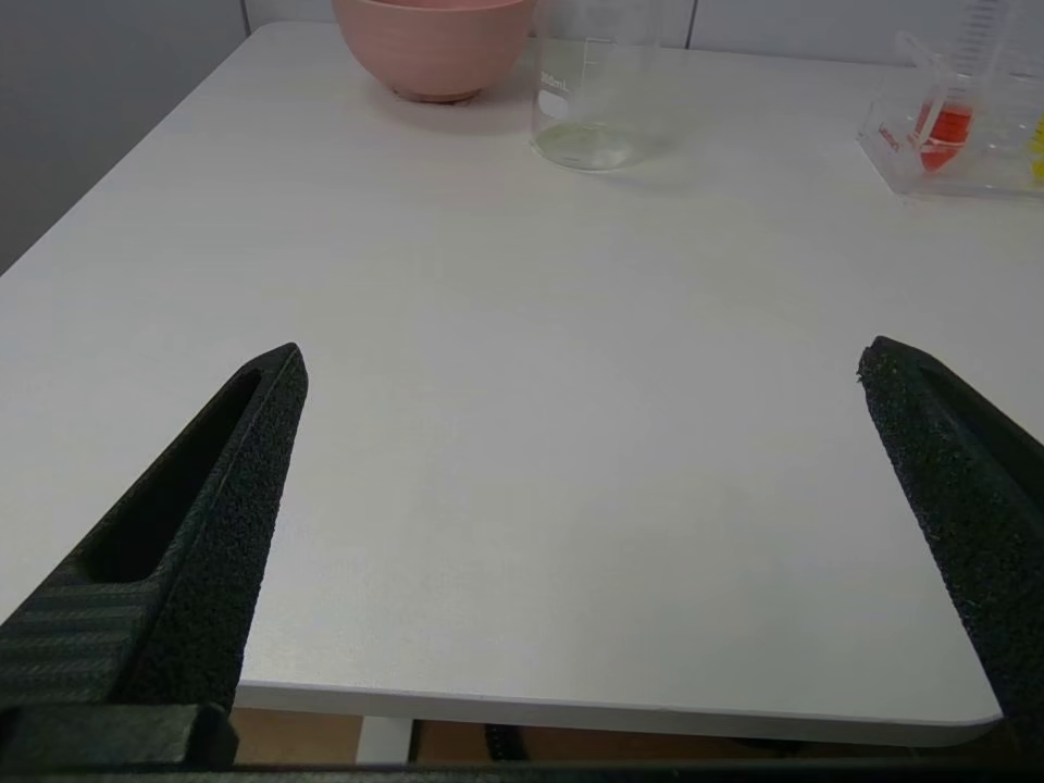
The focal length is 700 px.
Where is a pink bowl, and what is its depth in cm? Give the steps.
Location: (439, 47)
Edges: (350, 51), (522, 51)
Span in pixels = 522 - 350 = 172 px
Physical span ≈ 11.9 cm
Distance from the camera = focal length * physical span / span in pixels = 700 * 11.9 / 172 = 48.4 cm
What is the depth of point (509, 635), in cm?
22.4
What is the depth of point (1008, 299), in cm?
36.9
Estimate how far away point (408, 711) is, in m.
0.21
